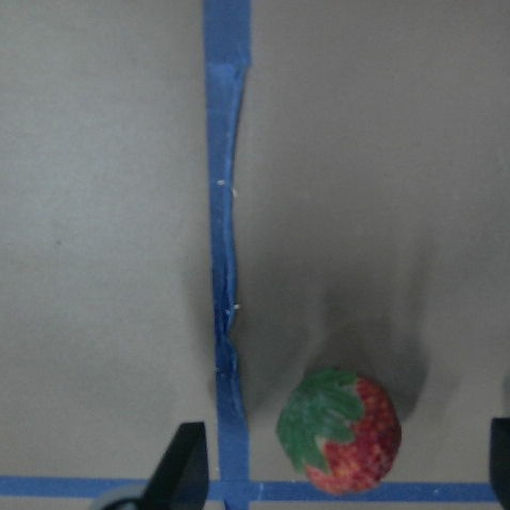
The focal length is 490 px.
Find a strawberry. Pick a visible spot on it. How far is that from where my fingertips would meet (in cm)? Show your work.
Where the fingertips would meet: at (346, 434), depth ≈ 16.0 cm
Strawberry: at (339, 430), depth ≈ 12.6 cm
Forward = object depth - fingertip depth = 12.6 - 16.0 = -3.4 cm
Right of the fingertips ≈ -0.4 cm
Down from the fingertips ≈ -1.4 cm
Distance = sqrt(forward^2 + right^2 + down^2) = sqrt((-3.4)^2 + (-0.4)^2 + (-1.4)^2) = 3.7 cm
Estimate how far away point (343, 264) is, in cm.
12.9
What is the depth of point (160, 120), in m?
0.112
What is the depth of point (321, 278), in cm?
13.1
